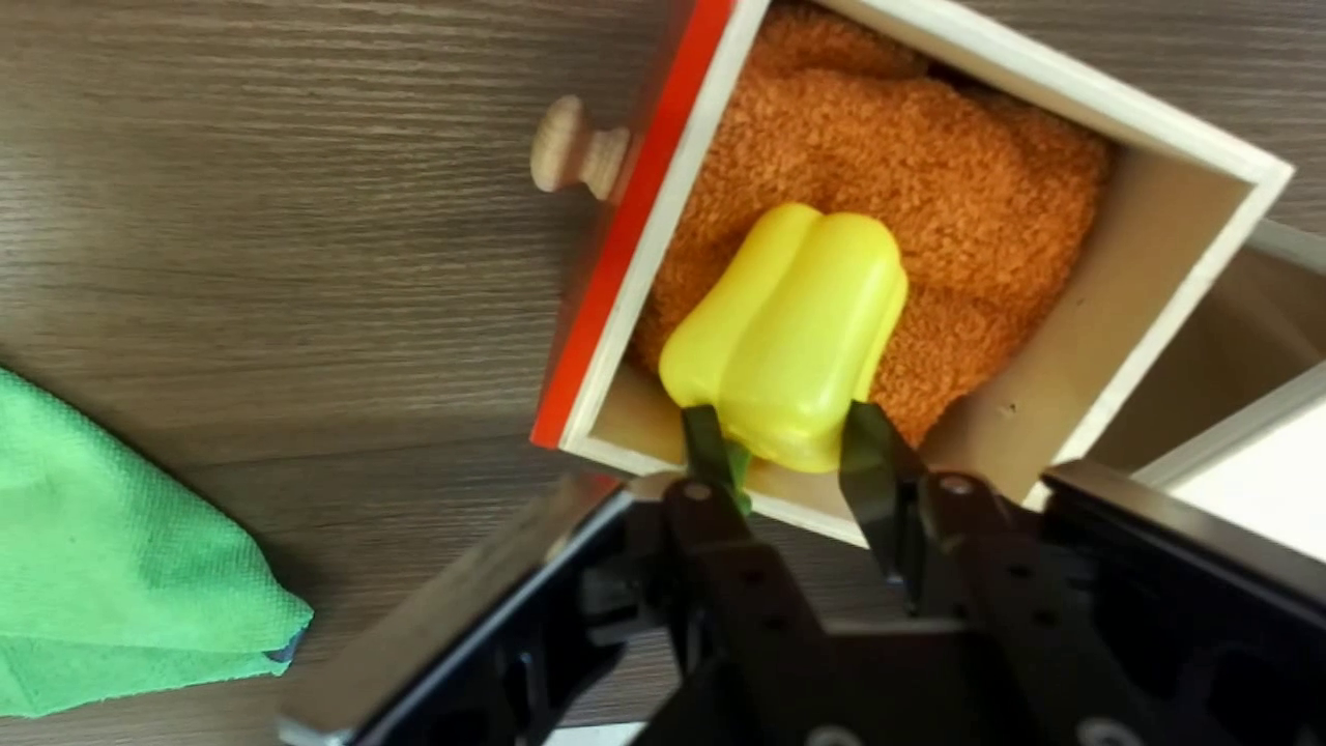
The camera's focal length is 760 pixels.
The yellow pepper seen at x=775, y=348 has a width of 4.1 cm.
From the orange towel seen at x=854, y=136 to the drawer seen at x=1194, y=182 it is 7.6 cm.
